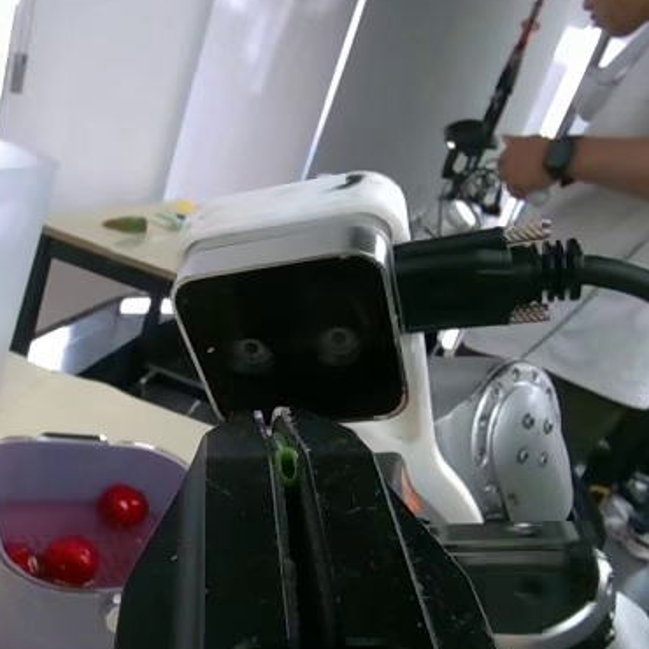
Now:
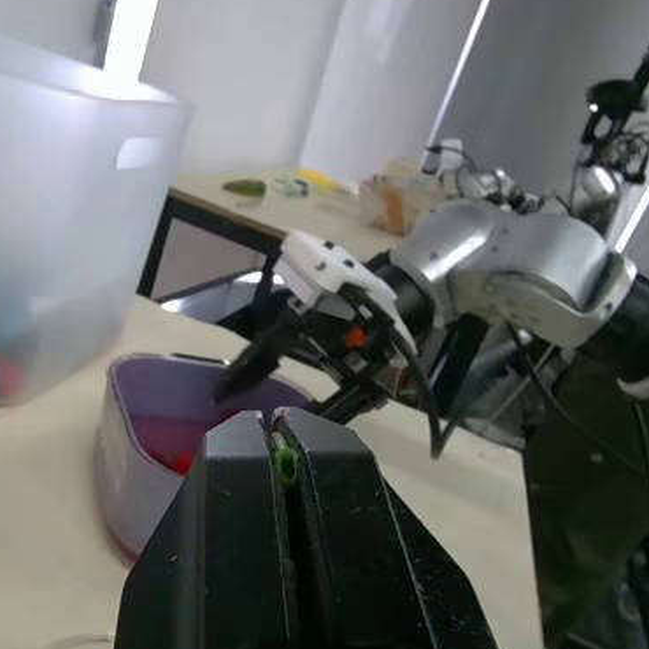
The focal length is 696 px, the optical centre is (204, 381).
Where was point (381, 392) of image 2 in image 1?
hidden
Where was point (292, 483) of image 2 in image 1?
on the gripper
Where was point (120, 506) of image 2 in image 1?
out of view
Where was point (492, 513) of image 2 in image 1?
hidden
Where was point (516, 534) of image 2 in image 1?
hidden
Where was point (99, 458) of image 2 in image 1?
out of view
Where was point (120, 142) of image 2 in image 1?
out of view
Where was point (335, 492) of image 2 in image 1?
on the gripper
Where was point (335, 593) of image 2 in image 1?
on the gripper
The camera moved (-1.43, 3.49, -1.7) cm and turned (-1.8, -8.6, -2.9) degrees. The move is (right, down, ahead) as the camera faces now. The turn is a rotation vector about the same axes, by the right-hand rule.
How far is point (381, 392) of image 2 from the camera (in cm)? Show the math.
In image 1: hidden, so can't triangulate
Depth by eye: about 40.5 cm
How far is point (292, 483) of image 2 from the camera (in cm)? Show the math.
In image 1: it moves with the camera, so can't triangulate
Depth by eye: about 7.5 cm
